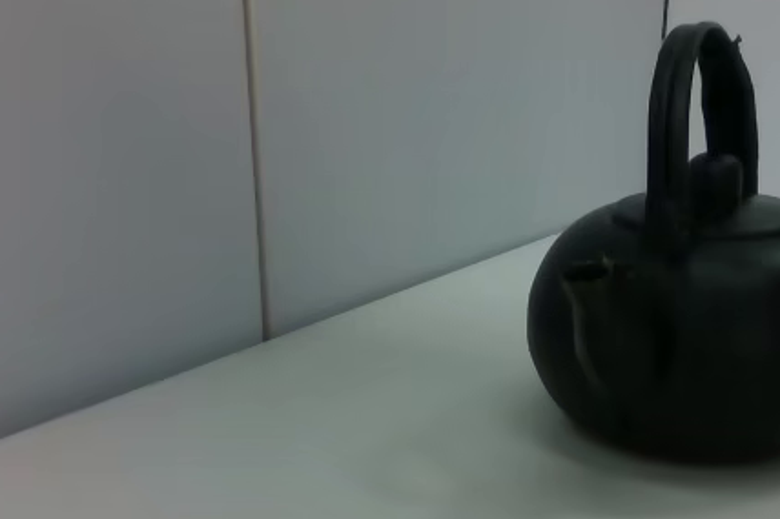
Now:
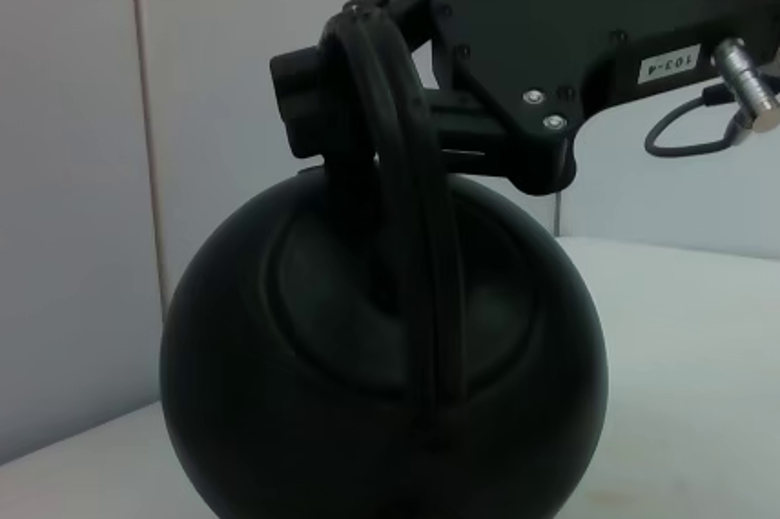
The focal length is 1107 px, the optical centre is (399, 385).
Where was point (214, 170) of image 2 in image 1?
[312, 119]
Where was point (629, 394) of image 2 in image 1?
hidden
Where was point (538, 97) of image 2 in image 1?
moved
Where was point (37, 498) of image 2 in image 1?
[139, 429]
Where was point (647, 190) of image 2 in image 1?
hidden
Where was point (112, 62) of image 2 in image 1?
[217, 10]
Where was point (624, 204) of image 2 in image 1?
hidden
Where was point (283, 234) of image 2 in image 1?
moved
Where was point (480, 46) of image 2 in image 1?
moved
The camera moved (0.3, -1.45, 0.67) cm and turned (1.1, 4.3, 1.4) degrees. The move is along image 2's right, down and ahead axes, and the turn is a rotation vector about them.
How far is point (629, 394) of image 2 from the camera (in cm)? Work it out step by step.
Same point in image 1: hidden, so can't triangulate
Depth by eye ≈ 53.5 cm
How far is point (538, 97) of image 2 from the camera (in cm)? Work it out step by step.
Same point in image 1: it moved, so can't triangulate
Depth by eye ≈ 26.0 cm
